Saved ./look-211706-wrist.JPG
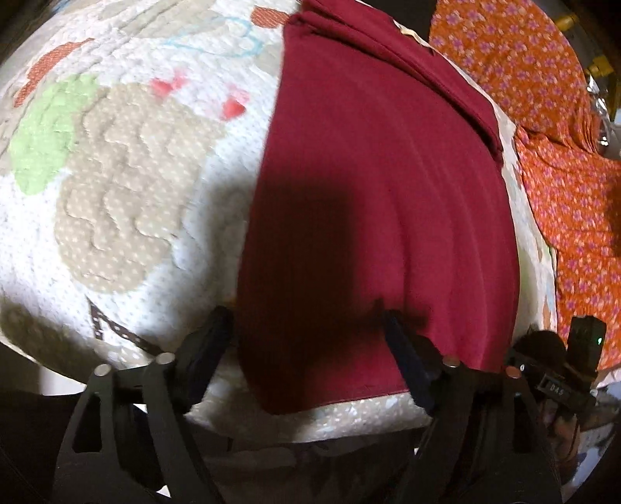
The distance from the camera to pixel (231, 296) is 105 mm.
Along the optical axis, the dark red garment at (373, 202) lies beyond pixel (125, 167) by 42 mm.
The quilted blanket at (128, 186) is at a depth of 92 mm.
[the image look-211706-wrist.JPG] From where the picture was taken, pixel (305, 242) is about 116 mm away.
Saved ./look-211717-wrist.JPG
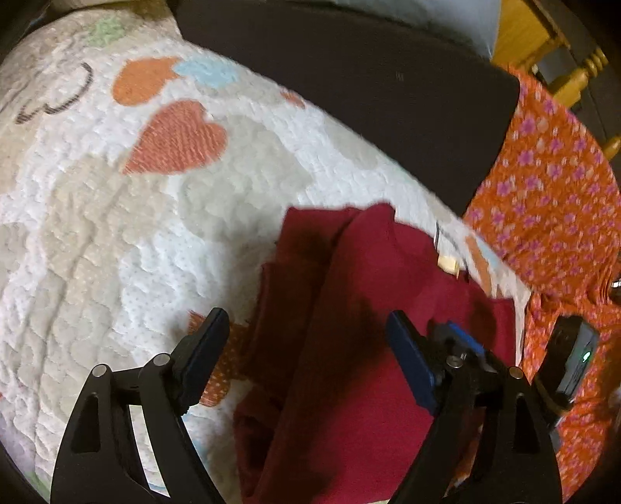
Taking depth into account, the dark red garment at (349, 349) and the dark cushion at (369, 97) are 315 mm apart.
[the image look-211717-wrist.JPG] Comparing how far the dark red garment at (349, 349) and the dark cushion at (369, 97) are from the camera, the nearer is the dark red garment.
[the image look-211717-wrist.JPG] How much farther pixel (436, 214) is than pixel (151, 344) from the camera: 187 mm.
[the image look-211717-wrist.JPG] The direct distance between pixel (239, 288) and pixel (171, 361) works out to 92 mm.
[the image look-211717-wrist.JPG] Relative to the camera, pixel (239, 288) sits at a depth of 161 mm.
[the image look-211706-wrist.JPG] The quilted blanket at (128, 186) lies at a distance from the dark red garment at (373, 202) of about 135 mm.
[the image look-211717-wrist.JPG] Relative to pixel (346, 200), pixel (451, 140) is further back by 53 mm.
